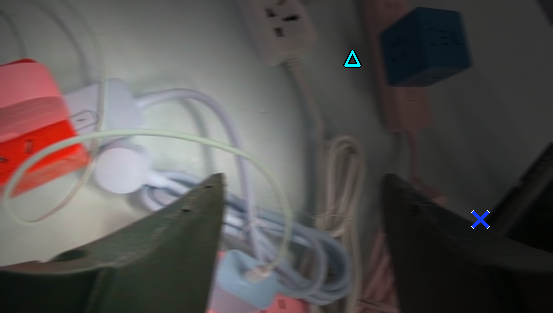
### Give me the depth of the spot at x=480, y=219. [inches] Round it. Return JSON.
{"result_in": 17}

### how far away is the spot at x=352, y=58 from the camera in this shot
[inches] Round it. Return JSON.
{"result_in": 16}

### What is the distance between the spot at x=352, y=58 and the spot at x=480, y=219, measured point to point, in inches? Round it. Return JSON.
{"result_in": 10}

